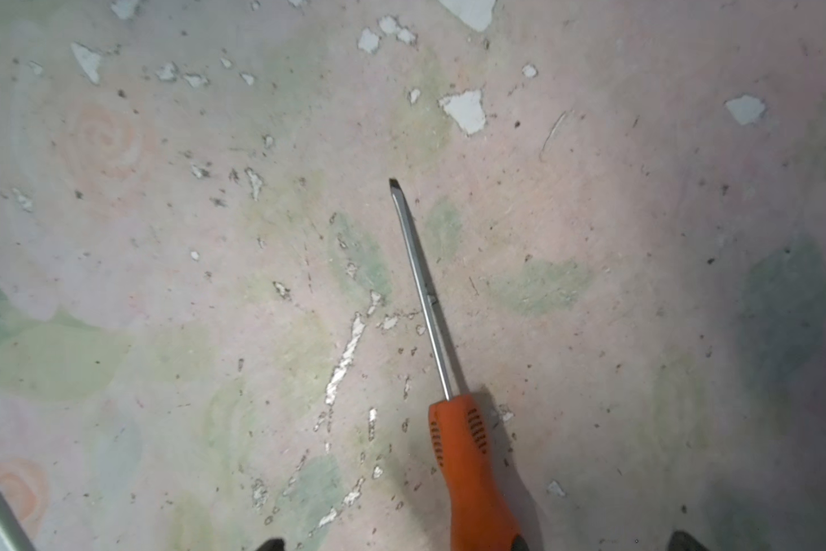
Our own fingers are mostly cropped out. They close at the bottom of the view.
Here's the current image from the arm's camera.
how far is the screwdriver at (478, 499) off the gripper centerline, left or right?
right by 0.5 centimetres
